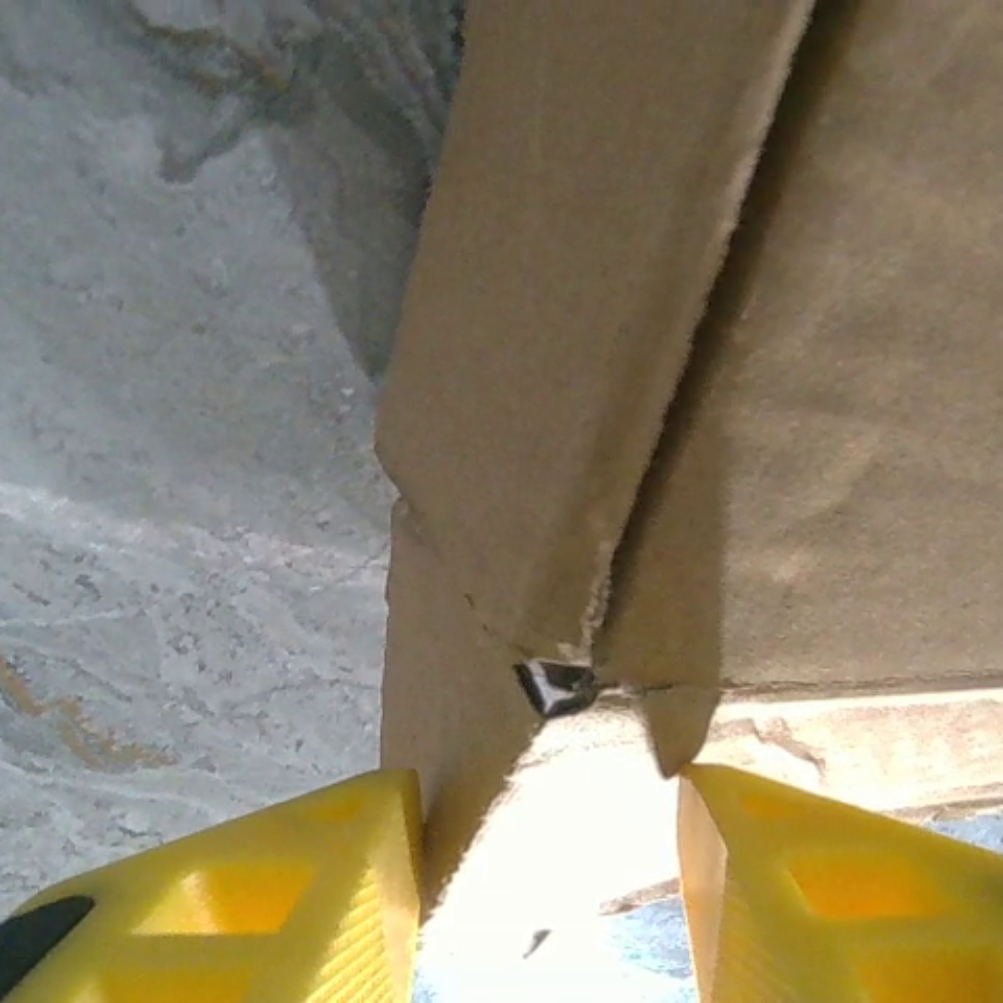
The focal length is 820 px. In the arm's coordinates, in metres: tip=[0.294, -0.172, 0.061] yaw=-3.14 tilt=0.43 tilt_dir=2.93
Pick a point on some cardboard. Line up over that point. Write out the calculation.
Cardboard: at (855, 554)
Spot straight below the gripper: (546, 811)
Gap right in the picture ≈ 0.035 m
Gap up in the picture ≈ 0.027 m
Picture right, in the arm's axes = (cos(yaw), sin(yaw)) = (cos(-3.14), sin(-3.14)) = (-1.000, -0.002)
Picture up, in the arm's axes = (-sin(yaw), cos(yaw)) = (0.002, -1.000)
Move = gap right × picture right + gap up × picture up = 0.035 × (-1.000, -0.002) + 0.027 × (0.002, -1.000) = (-0.035, -0.027) m
New position = tip + move = (0.294, -0.172) + (-0.035, -0.027) = (0.259, -0.199) m
Length of the move = √((-0.035)² + (-0.027)²) = 0.044 m
Lined up already (within 0.02 m)? 0.044 ≥ 0.02, so no
